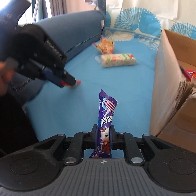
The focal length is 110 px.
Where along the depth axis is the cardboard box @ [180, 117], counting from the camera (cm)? Roughly 10.2 centimeters.
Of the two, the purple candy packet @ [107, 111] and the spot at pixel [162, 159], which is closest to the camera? The spot at pixel [162, 159].
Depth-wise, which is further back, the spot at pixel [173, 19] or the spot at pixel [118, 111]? The spot at pixel [173, 19].
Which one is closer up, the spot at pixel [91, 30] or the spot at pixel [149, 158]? The spot at pixel [149, 158].
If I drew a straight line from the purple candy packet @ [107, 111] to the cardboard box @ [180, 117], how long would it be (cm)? Roughly 8.8 centimeters.
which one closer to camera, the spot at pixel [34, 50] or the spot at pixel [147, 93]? The spot at pixel [34, 50].
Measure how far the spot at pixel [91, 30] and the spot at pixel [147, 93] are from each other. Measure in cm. Roughly 40.0 centimeters.
